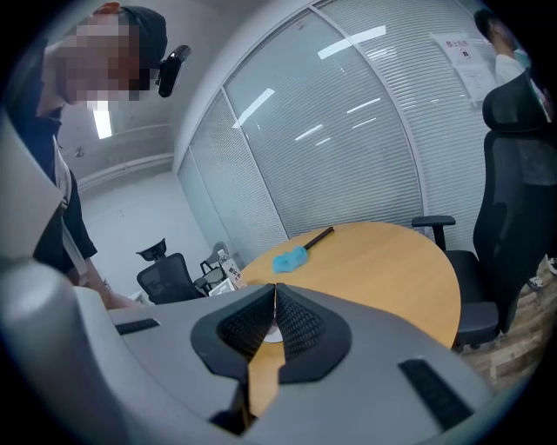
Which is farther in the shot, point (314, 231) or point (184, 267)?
point (184, 267)

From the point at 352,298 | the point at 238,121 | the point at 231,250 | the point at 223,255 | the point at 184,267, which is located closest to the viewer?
the point at 352,298

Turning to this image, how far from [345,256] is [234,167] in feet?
4.356

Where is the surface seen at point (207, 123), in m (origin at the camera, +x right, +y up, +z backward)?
(-0.895, 1.220, -1.306)

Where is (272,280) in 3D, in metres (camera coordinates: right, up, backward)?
(-0.031, -0.286, -0.602)

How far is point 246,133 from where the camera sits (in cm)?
107.0

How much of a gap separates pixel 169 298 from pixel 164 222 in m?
1.850

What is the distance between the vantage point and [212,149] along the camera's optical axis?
1413 millimetres

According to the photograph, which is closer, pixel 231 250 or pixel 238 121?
pixel 238 121

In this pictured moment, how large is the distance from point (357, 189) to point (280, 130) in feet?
2.330

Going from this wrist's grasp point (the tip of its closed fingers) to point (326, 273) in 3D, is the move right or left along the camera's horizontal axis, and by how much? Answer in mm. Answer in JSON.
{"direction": "right", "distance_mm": 199}

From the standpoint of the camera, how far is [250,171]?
1226mm

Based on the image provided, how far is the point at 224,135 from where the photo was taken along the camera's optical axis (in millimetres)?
1229

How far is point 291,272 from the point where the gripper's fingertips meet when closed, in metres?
0.541

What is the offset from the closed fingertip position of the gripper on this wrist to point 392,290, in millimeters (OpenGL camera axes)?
(332, -147, -174)

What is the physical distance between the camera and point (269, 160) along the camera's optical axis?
1.061 metres

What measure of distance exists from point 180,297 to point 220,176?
4.796 ft

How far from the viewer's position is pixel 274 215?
49.98 inches

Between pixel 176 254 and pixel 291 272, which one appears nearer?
pixel 291 272

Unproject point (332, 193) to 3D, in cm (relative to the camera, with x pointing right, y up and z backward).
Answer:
(37.6, 19.5, -87.6)

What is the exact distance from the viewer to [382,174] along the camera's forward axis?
646 mm

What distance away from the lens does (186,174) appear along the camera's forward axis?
2.085 m

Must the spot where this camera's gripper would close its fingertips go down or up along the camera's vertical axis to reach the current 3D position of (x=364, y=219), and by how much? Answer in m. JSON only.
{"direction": "up", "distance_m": 0.065}

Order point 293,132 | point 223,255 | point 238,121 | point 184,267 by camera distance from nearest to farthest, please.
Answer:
point 223,255 < point 293,132 < point 238,121 < point 184,267

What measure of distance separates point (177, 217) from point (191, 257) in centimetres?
89.7

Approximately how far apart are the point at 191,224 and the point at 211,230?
72.5 centimetres

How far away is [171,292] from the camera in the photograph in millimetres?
1043
